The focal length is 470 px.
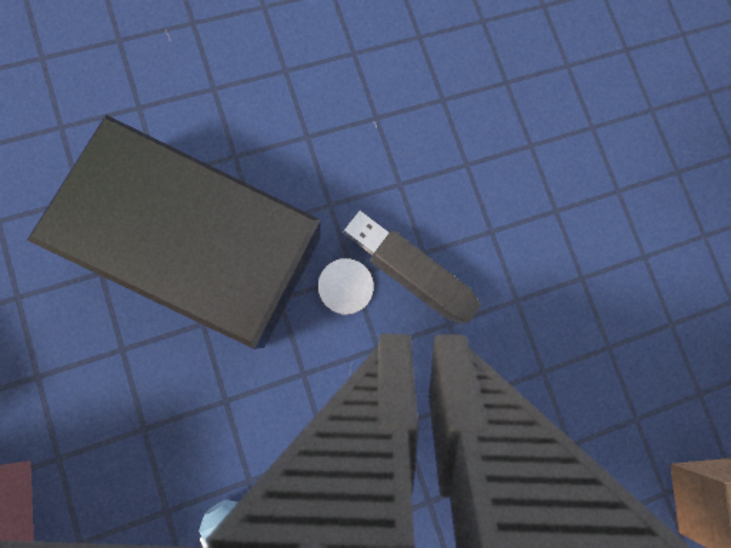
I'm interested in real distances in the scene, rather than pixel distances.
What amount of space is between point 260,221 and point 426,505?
0.100 meters

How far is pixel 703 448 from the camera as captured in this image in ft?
0.511

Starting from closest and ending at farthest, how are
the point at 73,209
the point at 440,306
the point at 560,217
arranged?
the point at 73,209, the point at 440,306, the point at 560,217

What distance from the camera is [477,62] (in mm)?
167

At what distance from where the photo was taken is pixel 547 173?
16.4 centimetres

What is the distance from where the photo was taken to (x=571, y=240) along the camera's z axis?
161 mm

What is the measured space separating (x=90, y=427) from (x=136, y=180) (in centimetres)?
7.5

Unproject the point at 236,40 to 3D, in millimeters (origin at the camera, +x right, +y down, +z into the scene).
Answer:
(-44, -80, 160)

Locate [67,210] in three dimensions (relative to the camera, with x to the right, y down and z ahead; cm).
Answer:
(-7.7, -1.6, 12.0)

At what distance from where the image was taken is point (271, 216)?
12.5cm

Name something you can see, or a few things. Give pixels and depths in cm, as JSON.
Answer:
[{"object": "plug", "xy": [414, 270], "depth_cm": 14.2}, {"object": "coin", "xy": [346, 286], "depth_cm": 15.0}, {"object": "block", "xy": [179, 233], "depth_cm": 12.2}]

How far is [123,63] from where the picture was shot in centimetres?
15.5

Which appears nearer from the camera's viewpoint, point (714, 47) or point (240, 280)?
point (240, 280)

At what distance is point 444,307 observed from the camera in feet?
0.464

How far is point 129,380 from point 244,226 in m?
0.062

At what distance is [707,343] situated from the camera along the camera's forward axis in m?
0.161

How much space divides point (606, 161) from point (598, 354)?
6.9 cm
